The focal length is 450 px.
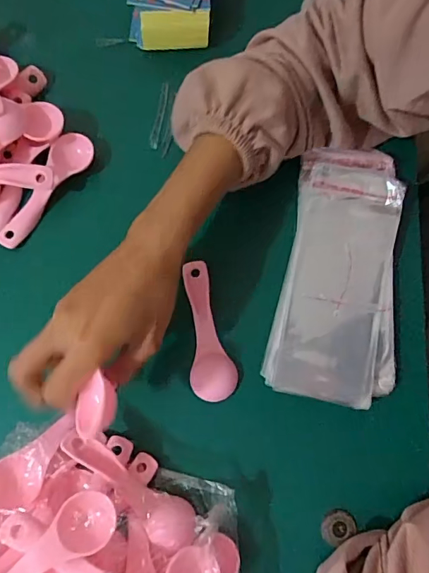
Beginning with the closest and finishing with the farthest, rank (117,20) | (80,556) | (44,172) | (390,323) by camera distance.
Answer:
1. (80,556)
2. (390,323)
3. (44,172)
4. (117,20)

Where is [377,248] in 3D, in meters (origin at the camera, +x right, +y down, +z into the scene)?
(0.129, -0.030, 0.350)

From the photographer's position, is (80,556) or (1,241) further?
(1,241)

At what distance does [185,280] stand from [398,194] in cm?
18.3

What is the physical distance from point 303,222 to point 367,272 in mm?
64

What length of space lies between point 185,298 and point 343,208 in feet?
0.481

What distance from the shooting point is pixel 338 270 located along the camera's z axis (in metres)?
0.350

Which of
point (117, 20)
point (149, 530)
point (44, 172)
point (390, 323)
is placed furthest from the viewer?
point (117, 20)

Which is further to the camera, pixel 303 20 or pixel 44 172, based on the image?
pixel 44 172

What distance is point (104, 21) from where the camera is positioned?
438mm

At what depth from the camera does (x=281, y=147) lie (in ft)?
1.054

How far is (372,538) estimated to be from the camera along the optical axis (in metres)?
0.292

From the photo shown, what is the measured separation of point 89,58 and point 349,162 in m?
0.262

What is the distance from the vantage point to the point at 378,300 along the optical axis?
34.0 centimetres

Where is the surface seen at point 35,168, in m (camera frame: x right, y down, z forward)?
(-0.144, -0.095, 0.373)

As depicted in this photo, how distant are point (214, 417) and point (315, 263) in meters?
0.145

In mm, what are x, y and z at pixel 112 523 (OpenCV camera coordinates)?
(-64, 149, 276)

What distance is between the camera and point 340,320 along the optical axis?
338mm

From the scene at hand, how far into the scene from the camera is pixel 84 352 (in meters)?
0.263

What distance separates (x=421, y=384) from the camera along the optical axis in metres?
0.370

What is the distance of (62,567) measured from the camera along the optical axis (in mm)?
265

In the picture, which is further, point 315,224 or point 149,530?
point 315,224

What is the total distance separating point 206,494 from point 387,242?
237 mm
